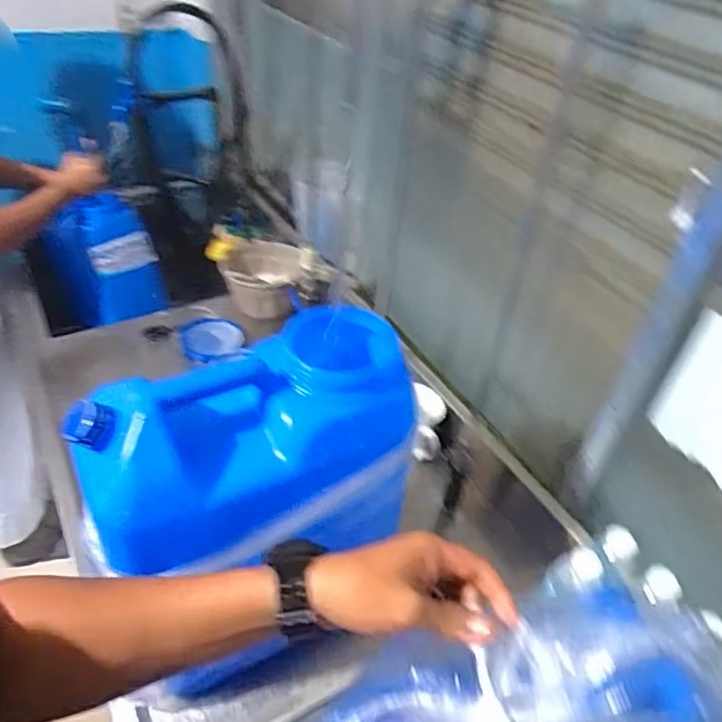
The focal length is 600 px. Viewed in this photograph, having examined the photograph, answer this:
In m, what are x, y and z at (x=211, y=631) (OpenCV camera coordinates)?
(-0.103, 0.187, 0.417)

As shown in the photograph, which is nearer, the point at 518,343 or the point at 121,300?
the point at 518,343

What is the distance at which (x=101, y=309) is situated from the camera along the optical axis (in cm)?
128.3

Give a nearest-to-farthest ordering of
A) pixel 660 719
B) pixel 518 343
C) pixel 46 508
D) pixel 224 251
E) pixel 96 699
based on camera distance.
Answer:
1. pixel 660 719
2. pixel 96 699
3. pixel 518 343
4. pixel 224 251
5. pixel 46 508

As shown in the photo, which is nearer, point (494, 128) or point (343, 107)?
point (494, 128)

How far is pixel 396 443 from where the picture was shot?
608 mm

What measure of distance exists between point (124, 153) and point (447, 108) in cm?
63.1

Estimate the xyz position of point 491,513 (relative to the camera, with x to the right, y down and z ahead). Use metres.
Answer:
(0.213, 0.249, 0.987)

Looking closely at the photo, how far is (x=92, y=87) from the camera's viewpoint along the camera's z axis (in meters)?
1.212

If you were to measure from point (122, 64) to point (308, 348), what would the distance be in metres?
1.022

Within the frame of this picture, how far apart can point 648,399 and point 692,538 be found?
18.1cm

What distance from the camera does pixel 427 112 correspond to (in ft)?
3.857

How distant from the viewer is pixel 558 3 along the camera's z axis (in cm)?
90.9

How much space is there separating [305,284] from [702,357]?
74.4cm

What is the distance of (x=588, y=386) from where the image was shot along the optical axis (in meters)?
0.944

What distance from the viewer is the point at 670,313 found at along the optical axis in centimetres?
66.5

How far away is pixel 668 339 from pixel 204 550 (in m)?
0.542

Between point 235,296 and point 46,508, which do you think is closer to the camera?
point 235,296

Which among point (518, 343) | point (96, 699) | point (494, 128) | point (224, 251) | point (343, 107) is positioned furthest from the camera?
point (224, 251)

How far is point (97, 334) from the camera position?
1187 millimetres

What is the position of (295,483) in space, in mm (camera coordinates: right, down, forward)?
(-61, 114, 565)

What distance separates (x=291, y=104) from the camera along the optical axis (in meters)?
1.439

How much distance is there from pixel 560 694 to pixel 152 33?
163.7cm
